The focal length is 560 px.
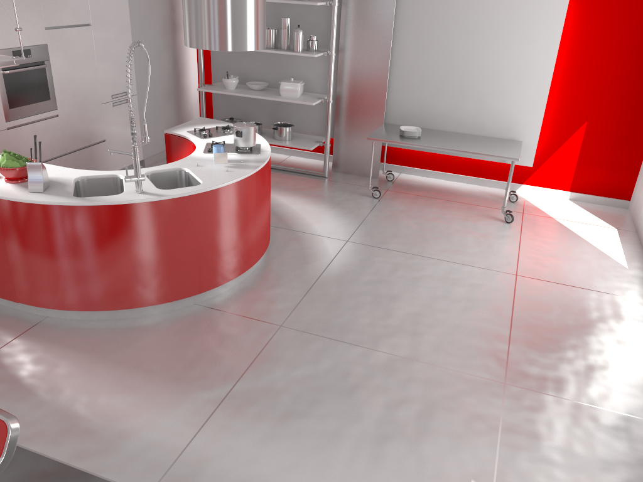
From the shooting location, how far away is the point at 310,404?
3167mm

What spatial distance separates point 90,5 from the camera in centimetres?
546

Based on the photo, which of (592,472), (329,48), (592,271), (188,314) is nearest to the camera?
(592,472)

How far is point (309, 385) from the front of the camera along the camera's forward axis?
3311 millimetres

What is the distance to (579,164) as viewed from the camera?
625 cm

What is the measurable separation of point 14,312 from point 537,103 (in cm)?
522

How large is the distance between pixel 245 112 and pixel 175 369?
4435 millimetres

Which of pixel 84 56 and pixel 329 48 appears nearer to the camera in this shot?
pixel 84 56

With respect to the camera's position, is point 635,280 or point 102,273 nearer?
point 102,273

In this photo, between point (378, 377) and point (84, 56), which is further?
point (84, 56)

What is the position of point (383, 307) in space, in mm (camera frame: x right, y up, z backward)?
(463, -496, -4129)

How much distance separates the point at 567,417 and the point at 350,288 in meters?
1.79

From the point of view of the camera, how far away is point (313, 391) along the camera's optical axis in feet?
10.7

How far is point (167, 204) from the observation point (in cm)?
359

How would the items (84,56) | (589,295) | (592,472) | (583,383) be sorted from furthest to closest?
1. (84,56)
2. (589,295)
3. (583,383)
4. (592,472)

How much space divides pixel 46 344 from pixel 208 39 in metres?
2.42

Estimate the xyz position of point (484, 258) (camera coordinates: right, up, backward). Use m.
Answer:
(1.45, -0.16, -4.94)

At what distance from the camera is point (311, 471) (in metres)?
2.74

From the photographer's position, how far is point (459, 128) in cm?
625

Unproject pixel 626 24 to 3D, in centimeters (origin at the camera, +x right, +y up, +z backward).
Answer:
(306, 217, -558)

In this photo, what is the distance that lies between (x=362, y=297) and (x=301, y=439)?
4.99 ft

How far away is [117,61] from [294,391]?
14.4 ft

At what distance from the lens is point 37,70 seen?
5026mm
